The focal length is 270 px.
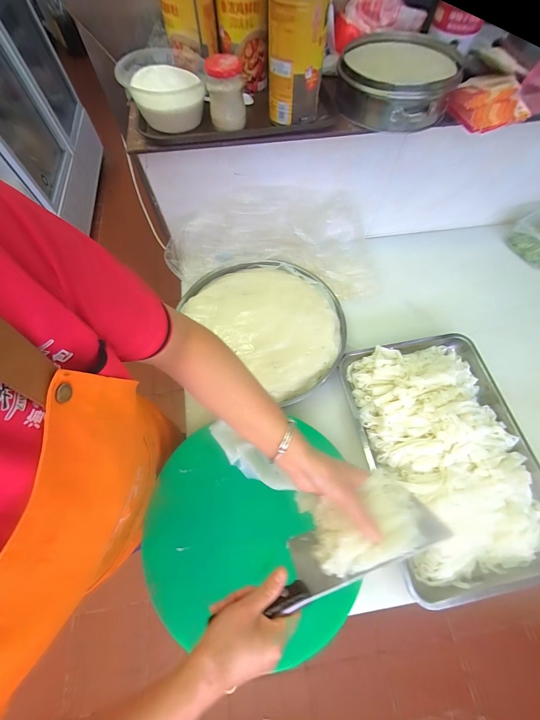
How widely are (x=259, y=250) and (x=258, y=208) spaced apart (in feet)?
0.34

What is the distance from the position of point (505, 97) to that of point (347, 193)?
30.4 cm

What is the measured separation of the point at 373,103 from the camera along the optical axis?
487 mm

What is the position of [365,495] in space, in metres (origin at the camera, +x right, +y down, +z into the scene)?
(0.136, 0.191, 0.388)

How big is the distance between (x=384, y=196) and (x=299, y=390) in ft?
1.90

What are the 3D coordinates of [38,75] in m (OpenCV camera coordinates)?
(-1.327, -1.631, 1.573)

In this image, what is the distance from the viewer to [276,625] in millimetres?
308

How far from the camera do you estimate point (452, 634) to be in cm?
101.0

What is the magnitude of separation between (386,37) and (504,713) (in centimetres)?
196.4

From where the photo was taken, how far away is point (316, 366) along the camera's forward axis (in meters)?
0.62

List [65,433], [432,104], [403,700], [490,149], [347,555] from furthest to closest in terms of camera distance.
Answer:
[403,700] > [490,149] > [432,104] > [347,555] > [65,433]

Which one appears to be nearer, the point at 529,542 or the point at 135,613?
the point at 529,542

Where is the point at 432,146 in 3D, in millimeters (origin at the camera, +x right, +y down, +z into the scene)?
(354, -463, 595)

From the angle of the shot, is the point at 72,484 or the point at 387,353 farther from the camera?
the point at 387,353

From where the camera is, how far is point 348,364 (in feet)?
2.20

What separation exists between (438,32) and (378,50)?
103 millimetres

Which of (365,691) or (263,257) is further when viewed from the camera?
(365,691)

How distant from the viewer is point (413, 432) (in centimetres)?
55.5

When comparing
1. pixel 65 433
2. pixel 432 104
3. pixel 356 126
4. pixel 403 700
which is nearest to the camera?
pixel 65 433

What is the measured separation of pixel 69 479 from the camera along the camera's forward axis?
0.20 meters

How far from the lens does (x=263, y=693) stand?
996 mm

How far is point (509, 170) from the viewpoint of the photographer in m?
0.68

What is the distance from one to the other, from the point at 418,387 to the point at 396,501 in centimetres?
27.5
